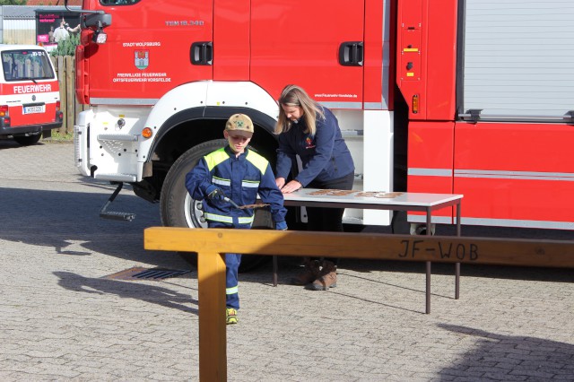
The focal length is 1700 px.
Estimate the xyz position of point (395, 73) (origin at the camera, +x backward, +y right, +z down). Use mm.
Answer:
(-14041, 898, -965)

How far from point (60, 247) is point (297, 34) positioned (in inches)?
158

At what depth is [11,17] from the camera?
2715 inches

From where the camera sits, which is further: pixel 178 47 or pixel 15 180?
pixel 15 180

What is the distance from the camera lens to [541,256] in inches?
268

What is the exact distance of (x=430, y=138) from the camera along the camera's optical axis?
1384 cm

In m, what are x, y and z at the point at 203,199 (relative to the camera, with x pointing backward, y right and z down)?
(-12.23, -0.60, 0.06)

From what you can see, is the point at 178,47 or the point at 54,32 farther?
the point at 54,32

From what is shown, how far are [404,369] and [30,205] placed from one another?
12461 millimetres

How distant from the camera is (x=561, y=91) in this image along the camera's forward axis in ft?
44.1

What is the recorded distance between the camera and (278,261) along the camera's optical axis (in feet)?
51.9

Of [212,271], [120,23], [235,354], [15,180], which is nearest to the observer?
[212,271]

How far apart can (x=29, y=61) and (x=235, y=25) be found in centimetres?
1968

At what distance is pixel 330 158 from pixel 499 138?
1347 millimetres

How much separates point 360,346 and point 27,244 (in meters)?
7.12

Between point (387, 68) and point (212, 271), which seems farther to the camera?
point (387, 68)

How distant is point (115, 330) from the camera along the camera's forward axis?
37.8 ft

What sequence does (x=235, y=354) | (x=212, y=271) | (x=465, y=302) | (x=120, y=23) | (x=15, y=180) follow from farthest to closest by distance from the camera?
(x=15, y=180) > (x=120, y=23) > (x=465, y=302) > (x=235, y=354) > (x=212, y=271)

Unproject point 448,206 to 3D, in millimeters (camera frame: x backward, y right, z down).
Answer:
(-13510, 1284, 125)

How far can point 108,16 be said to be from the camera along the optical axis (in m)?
15.3

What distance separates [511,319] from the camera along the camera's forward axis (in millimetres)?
12031

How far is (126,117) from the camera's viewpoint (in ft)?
51.2

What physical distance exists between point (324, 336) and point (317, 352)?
0.69 metres
